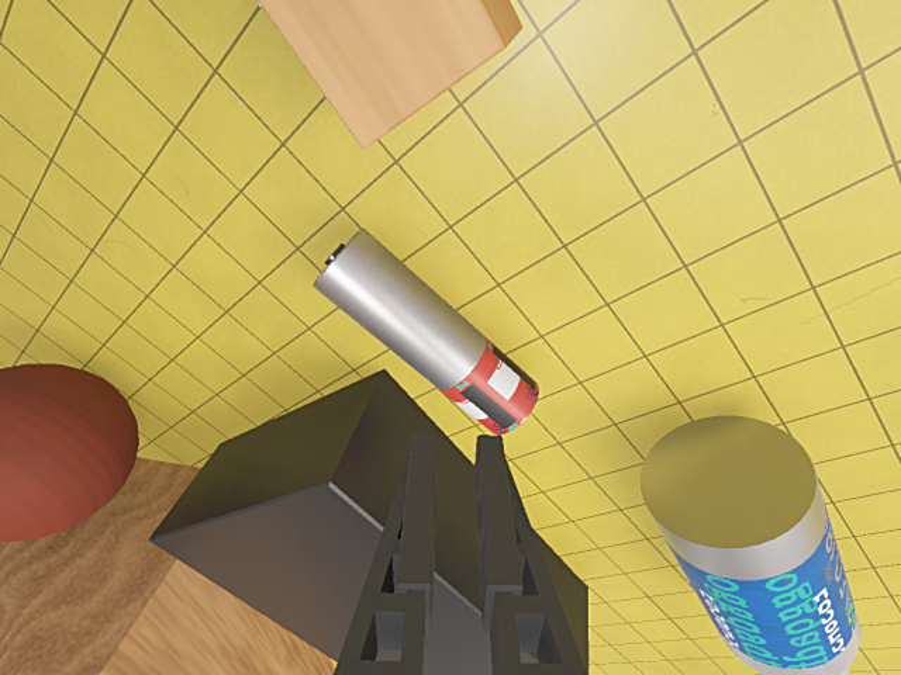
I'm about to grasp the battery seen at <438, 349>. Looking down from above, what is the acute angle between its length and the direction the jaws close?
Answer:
Approximately 41 deg
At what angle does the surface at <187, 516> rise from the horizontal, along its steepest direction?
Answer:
Approximately 90 deg
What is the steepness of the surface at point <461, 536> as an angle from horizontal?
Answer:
Approximately 90 deg
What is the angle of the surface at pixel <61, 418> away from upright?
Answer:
Approximately 0 deg
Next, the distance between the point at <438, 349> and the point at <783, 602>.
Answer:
Approximately 11 cm
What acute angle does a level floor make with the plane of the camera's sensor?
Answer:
Approximately 40 deg
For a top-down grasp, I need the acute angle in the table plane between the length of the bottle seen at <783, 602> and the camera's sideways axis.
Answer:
Approximately 58 deg
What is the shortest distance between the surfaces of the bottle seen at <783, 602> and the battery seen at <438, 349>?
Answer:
Approximately 4 cm
